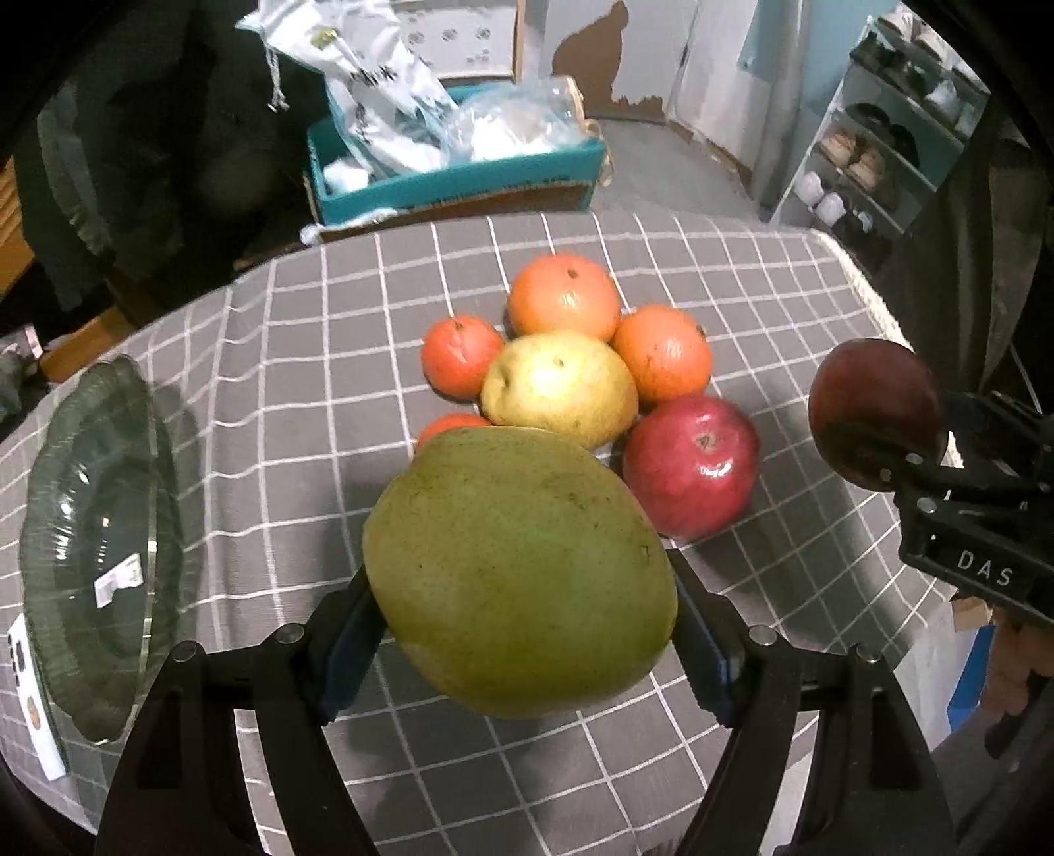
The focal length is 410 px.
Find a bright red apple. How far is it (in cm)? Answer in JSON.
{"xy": [691, 465], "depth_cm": 16.8}
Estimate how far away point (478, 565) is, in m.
0.069
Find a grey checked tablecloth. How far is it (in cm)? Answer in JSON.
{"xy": [296, 368], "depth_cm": 20.7}
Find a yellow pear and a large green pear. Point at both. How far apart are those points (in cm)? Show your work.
Yellow pear: pixel (559, 395), depth: about 16.8 cm
Large green pear: pixel (521, 566), depth: about 6.9 cm
Difference in the image plane: about 4.4 cm
Depth difference = 16.8 - 6.9 = 9.9 cm
Distance = sqrt(difference in the image plane^2 + depth difference^2) = sqrt(4.4^2 + 9.9^2) = 10.8 cm
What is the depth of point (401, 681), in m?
0.154
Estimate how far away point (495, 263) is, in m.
0.260
